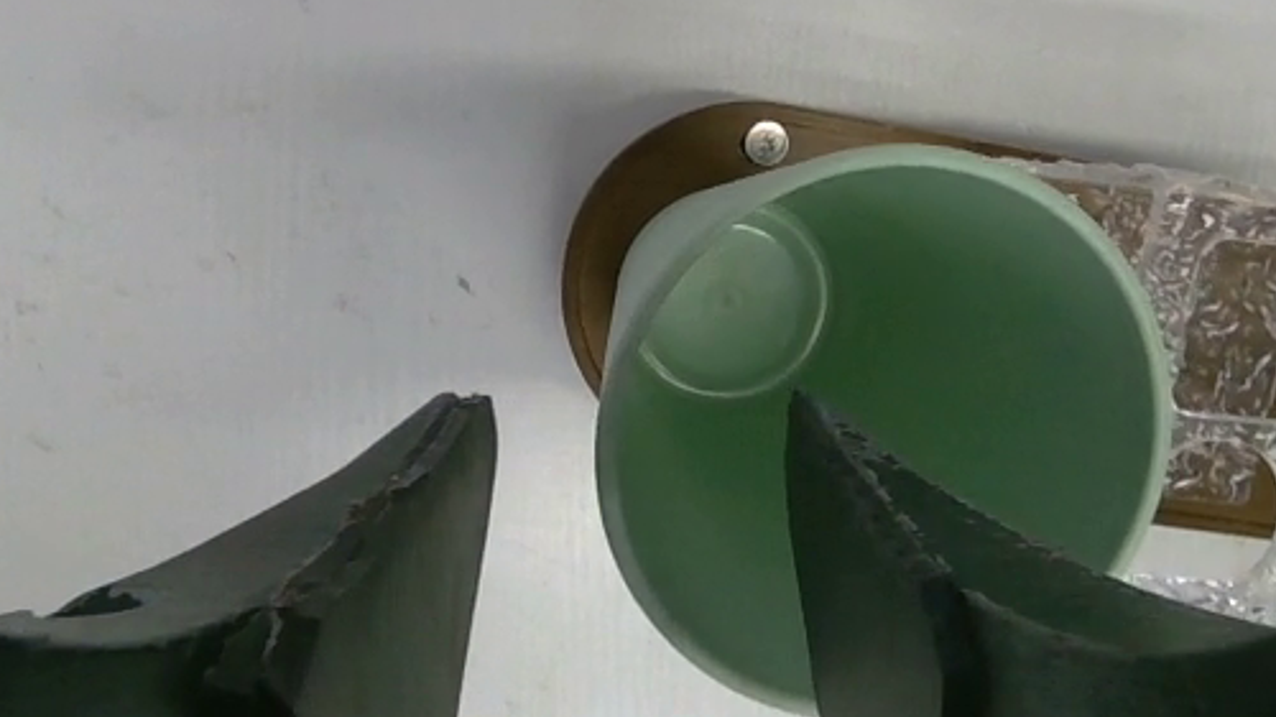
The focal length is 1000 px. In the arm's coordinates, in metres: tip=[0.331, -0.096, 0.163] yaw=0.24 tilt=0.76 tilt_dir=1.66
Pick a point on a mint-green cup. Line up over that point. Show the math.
Mint-green cup: at (925, 287)
Going straight down, the gripper lands at: (634, 416)
Gap right in the image ≈ 0.067 m
Gap up in the image ≈ 0.012 m
Image right, in the arm's axes = (cos(yaw), sin(yaw)) = (cos(0.24), sin(0.24)) = (0.971, 0.238)
Image up, in the arm's axes = (-sin(yaw), cos(yaw)) = (-0.238, 0.971)
Move = gap right × image right + gap up × image up = 0.067 × (0.971, 0.238) + 0.012 × (-0.238, 0.971) = (0.062, 0.028) m
Goal = tip + move = (0.331, -0.096) + (0.062, 0.028) = (0.393, -0.068) m
Distance to move = √(0.062² + 0.028²) = 0.068 m
Lined up to begin with (within 0.02 m)? 0.068 ≥ 0.02, so no
